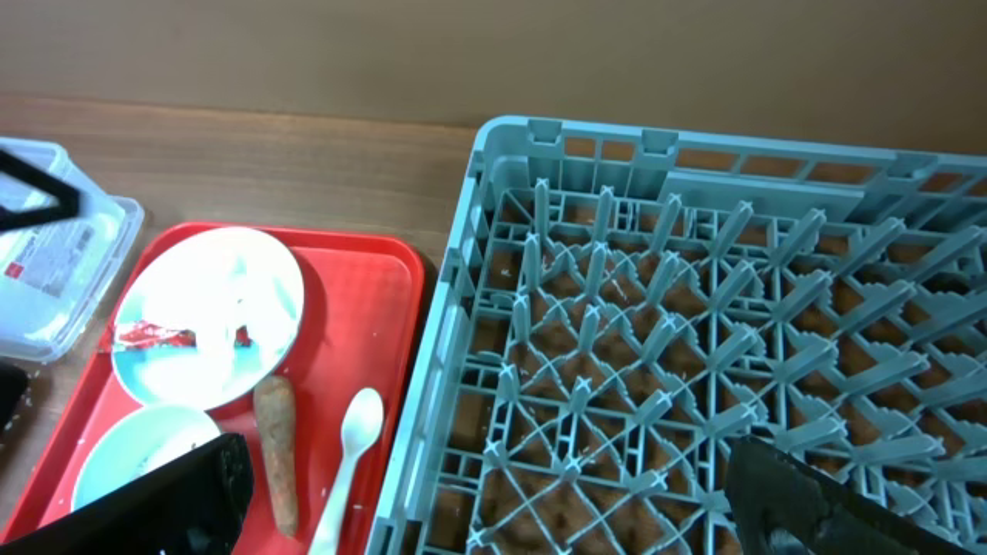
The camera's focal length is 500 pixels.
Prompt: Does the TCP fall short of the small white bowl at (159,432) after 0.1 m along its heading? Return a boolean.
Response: True

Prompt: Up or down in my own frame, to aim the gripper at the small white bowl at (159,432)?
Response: Down

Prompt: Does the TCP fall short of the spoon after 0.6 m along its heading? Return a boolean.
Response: False

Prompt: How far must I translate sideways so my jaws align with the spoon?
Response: Left 0.104 m

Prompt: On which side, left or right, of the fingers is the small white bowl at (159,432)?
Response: Left

